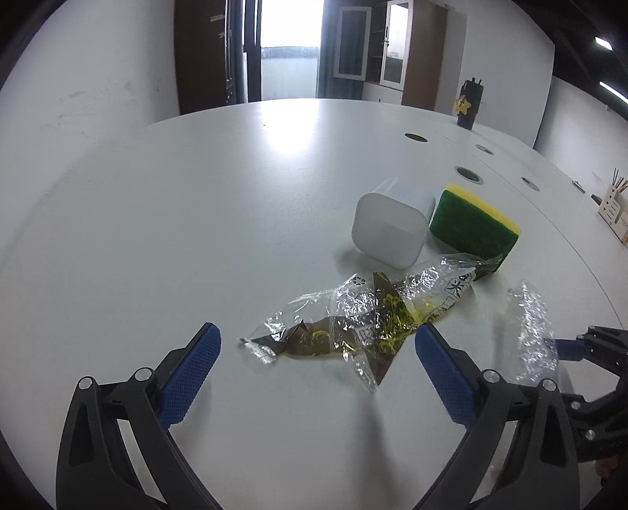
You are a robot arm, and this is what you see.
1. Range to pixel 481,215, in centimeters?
Close to 19.2 cm.
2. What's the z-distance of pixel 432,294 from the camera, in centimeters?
It's 18.8 cm away.
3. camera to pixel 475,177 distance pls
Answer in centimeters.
About 38.4 cm from the camera.
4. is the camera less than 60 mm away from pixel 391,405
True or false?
false
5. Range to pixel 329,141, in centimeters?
It's about 42.6 cm away.
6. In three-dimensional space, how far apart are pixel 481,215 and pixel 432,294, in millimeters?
Just about 95 mm.
